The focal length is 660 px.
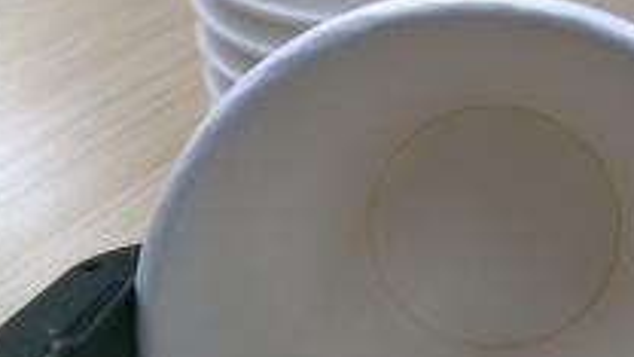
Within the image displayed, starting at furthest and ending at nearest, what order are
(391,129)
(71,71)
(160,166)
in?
(71,71), (160,166), (391,129)

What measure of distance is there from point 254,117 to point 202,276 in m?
0.021

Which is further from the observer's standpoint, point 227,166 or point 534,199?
point 534,199

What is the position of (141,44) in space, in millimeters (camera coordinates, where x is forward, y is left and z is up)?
(361, 90, 69)

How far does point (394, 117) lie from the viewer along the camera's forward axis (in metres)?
0.093

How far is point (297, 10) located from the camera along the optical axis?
6.46 inches

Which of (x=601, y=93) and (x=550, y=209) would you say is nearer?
(x=601, y=93)

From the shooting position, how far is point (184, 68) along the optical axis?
34.0cm

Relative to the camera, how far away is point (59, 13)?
0.388 m

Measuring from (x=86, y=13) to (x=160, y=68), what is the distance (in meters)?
0.078

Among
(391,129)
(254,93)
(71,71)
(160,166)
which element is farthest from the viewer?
(71,71)

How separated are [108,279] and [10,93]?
0.278 meters

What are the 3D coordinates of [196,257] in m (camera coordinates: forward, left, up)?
(0.081, 0.014, -0.010)

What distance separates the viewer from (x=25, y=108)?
31.6 centimetres

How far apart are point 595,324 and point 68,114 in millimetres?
269

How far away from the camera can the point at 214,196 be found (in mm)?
80

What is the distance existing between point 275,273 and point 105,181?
0.658ft

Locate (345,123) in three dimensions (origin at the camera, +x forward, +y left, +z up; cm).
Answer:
(8.8, -0.4, 0.7)

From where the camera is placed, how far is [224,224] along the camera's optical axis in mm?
83

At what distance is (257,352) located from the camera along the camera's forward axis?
0.293ft

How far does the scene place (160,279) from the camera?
0.078 metres

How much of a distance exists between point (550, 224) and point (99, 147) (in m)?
0.232
